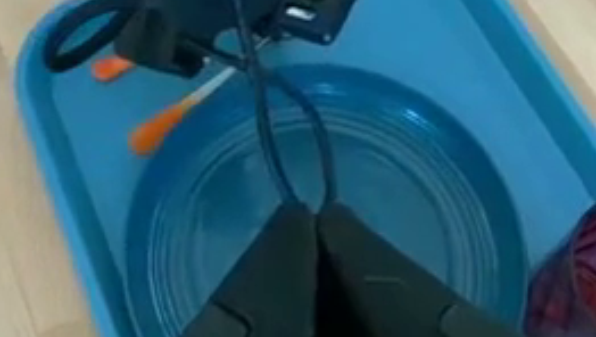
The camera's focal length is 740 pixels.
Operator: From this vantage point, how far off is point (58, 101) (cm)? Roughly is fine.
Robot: 51 centimetres
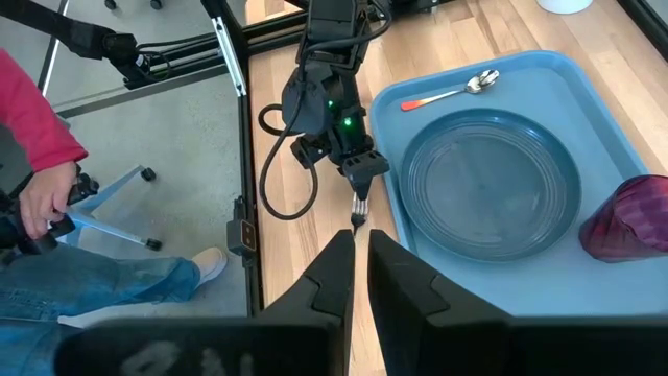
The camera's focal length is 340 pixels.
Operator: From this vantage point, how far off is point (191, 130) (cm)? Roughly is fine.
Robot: 183 centimetres
